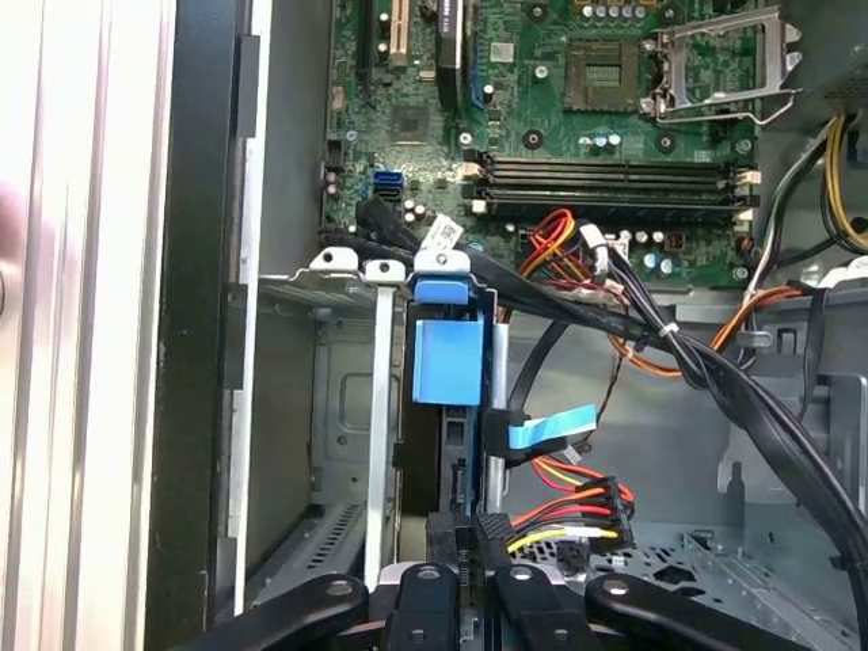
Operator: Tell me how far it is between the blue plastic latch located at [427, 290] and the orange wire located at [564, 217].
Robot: 11.6 centimetres
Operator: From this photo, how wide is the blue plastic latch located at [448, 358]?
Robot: 2.1 centimetres
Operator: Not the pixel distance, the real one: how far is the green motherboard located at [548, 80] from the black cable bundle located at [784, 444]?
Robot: 22.7 centimetres
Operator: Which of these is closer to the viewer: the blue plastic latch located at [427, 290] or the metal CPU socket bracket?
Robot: the blue plastic latch
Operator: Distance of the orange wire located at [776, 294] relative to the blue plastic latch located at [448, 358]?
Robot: 20.2 centimetres
